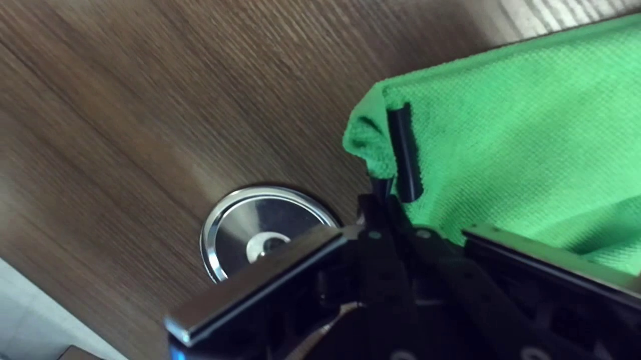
The camera's distance to the point at column 553, row 259 comes out to 0.113 m.
The nearer to the camera, of the point at column 507, row 120 and the point at column 272, row 347, is the point at column 272, row 347.
Of the point at column 355, row 144 and the point at column 431, row 251, the one sitting further away is the point at column 355, row 144.
The 3D distance between the point at column 431, row 251 and the point at column 290, row 280 comes to 0.047 m.
Looking at the point at column 246, row 176 and the point at column 290, row 280, the camera sits closer to the point at column 290, row 280.
